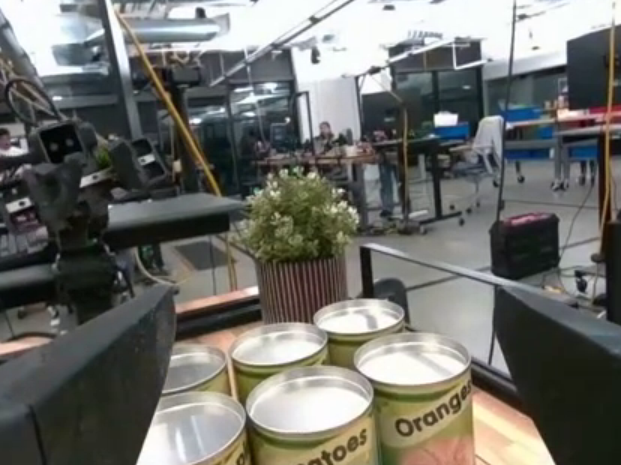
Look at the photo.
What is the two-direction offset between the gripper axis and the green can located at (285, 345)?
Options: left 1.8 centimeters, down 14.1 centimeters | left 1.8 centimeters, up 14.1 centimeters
left 1.8 centimeters, down 14.1 centimeters

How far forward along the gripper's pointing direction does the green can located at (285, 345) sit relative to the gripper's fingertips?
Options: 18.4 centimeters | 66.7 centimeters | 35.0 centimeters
18.4 centimeters

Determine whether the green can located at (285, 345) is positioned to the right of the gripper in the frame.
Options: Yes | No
No

